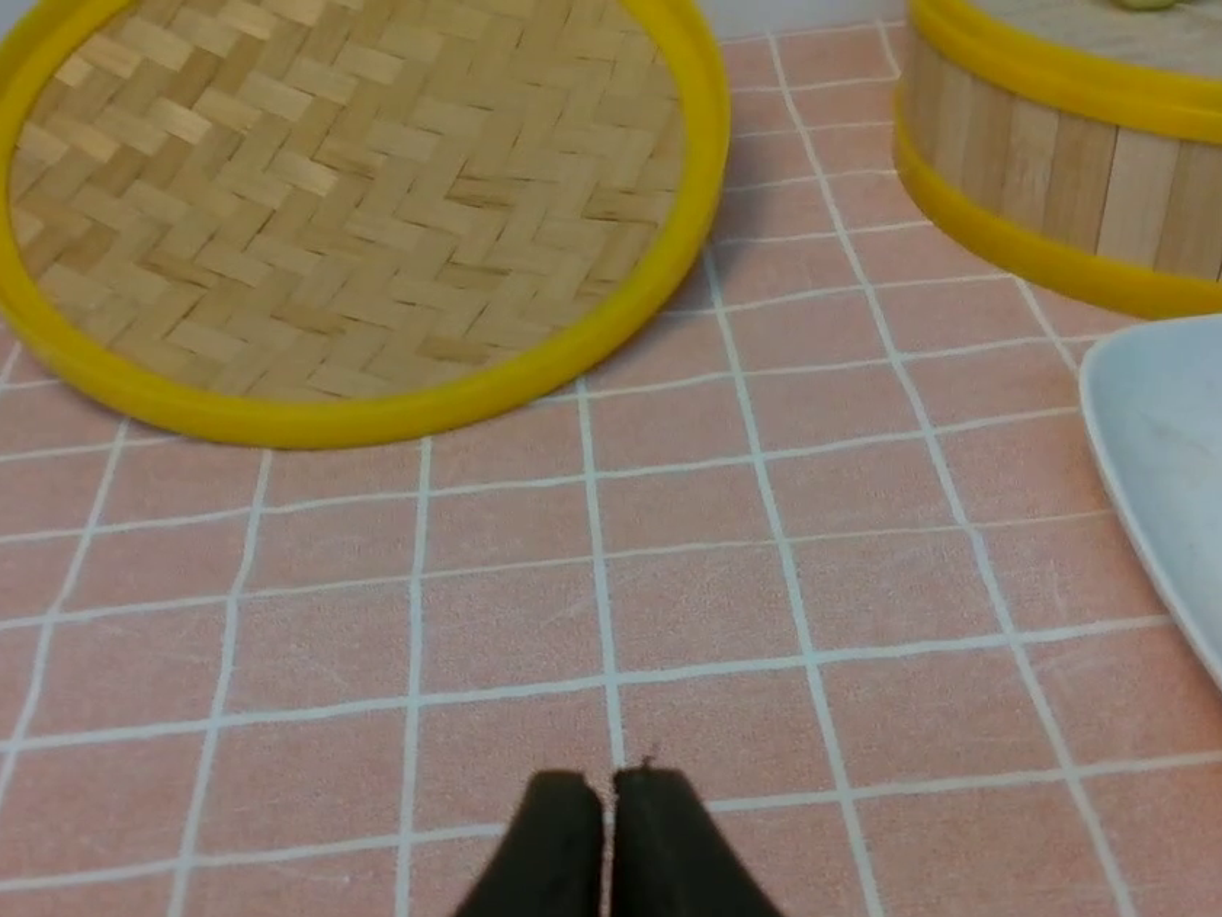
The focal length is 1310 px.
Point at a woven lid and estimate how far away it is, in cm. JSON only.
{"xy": [343, 186], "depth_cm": 46.8}
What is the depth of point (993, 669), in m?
0.30
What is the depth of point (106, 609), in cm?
34.7
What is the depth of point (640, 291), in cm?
41.0
